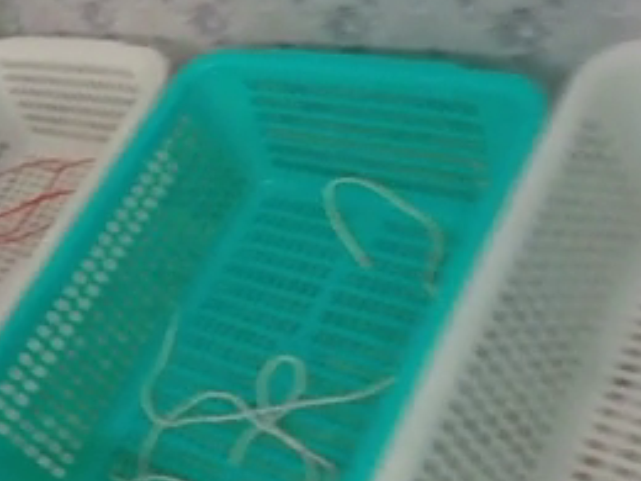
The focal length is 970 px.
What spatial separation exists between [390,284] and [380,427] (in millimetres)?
183

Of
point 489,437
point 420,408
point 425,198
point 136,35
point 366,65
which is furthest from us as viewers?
point 136,35

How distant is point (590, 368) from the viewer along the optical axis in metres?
0.552

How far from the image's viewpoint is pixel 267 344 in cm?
63.9

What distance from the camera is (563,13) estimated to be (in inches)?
22.37

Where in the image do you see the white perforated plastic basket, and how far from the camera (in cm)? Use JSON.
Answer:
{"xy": [65, 57], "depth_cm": 75.2}

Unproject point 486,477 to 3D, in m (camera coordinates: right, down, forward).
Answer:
(0.078, 0.114, 0.493)

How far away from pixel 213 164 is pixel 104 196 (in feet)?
0.324

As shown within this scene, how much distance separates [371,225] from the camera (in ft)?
2.195

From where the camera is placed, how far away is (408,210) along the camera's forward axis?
0.662 meters

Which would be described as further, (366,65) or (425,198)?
(425,198)

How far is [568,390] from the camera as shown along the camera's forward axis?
0.542m

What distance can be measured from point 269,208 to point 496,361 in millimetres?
261

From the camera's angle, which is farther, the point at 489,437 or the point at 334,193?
the point at 334,193

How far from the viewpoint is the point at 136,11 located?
2.405 feet

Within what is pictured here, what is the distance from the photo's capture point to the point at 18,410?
1.916 ft

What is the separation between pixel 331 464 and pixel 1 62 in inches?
18.25

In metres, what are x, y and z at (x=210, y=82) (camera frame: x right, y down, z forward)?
(-0.077, -0.111, 0.673)
